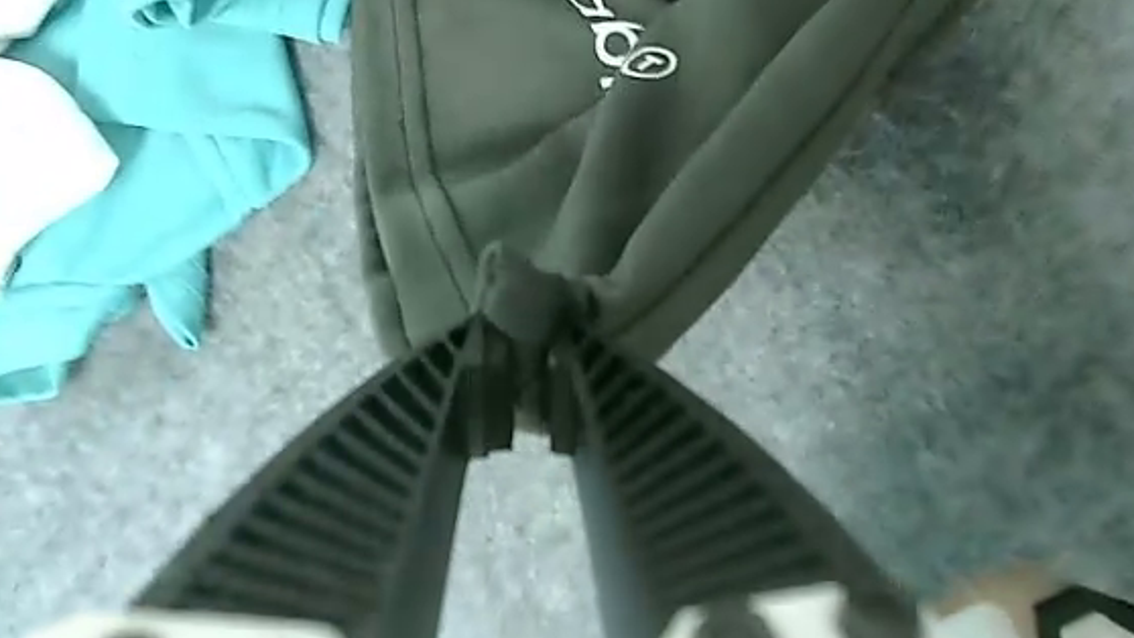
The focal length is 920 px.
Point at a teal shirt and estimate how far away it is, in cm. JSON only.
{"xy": [190, 92], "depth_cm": 27.3}
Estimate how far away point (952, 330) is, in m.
0.217
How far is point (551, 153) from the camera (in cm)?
22.6
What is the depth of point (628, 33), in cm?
22.3
